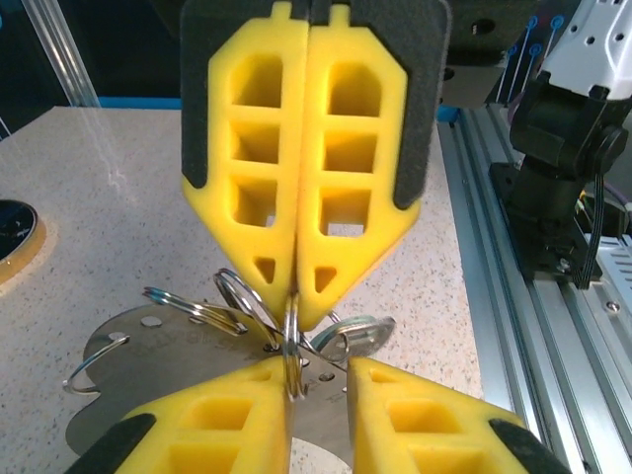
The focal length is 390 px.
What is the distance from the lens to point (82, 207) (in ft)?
1.57

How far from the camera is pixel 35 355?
32.2 centimetres

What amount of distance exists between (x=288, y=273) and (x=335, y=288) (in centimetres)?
1.0

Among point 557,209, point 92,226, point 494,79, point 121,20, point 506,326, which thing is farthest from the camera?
point 121,20

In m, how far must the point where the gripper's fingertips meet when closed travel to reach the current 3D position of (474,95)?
0.10

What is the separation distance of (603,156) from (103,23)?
78.6cm

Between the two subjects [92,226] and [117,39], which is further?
[117,39]

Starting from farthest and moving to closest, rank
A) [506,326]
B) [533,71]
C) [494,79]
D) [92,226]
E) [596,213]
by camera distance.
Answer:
1. [533,71]
2. [92,226]
3. [596,213]
4. [506,326]
5. [494,79]

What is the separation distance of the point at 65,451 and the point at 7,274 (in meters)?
0.22

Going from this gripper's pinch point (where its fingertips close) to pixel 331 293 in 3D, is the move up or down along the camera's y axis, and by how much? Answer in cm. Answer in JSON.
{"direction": "up", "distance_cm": 2.2}

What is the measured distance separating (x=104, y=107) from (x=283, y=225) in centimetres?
84.0

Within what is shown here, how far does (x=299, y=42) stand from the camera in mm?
71

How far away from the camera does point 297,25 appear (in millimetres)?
71

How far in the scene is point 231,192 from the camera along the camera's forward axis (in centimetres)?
8.1

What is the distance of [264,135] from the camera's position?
7.9 centimetres

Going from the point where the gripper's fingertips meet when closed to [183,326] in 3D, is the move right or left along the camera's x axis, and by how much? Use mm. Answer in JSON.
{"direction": "left", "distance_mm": 39}

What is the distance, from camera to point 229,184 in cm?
8.0

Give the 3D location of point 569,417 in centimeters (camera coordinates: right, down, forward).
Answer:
(18.0, 12.8, 27.0)

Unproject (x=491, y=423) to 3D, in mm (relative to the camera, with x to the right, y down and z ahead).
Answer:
(29, 31, 62)

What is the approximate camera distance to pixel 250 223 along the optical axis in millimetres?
91

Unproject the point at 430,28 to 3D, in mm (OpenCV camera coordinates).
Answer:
(21, -38, 69)

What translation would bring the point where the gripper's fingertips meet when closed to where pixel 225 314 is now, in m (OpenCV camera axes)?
(-0.027, -0.012, 0.015)

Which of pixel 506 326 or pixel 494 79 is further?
pixel 506 326

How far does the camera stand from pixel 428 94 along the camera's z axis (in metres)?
0.07

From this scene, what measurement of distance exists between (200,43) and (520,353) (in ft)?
1.07

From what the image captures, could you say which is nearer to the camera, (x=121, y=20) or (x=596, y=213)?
(x=596, y=213)
